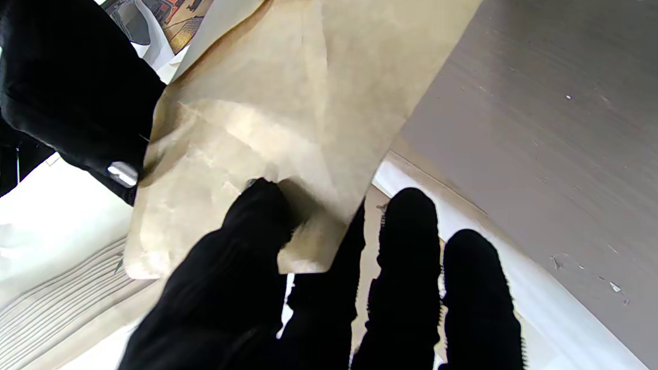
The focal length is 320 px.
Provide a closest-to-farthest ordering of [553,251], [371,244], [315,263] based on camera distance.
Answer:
[315,263]
[553,251]
[371,244]

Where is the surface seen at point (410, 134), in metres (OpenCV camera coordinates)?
(0.133, -0.082, 0.549)

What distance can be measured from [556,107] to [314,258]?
228mm

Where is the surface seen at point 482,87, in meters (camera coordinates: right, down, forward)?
(0.139, -0.088, 0.309)

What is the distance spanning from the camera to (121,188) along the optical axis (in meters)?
0.200

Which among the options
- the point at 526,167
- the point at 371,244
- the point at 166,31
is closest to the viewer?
the point at 526,167

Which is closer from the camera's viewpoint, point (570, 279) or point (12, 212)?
point (570, 279)

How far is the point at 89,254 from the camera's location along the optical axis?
0.746 m

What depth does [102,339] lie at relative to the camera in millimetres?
573

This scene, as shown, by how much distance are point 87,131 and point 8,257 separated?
1.067m

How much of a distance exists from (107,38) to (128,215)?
734 mm

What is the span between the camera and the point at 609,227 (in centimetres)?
27.4

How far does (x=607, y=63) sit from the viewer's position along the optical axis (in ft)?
0.635

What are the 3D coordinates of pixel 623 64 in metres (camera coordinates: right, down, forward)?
(0.157, -0.064, 0.185)

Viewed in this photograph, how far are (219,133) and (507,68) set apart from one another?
0.233 metres

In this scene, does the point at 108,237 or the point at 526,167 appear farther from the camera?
the point at 108,237

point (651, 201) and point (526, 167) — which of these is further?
point (526, 167)

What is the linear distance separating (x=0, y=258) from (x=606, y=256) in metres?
1.332

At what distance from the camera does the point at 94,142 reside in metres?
0.171

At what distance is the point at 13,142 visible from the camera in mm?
2964

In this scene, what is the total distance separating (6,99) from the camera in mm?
149

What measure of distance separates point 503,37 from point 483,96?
0.241 feet

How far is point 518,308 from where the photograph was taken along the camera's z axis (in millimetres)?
432
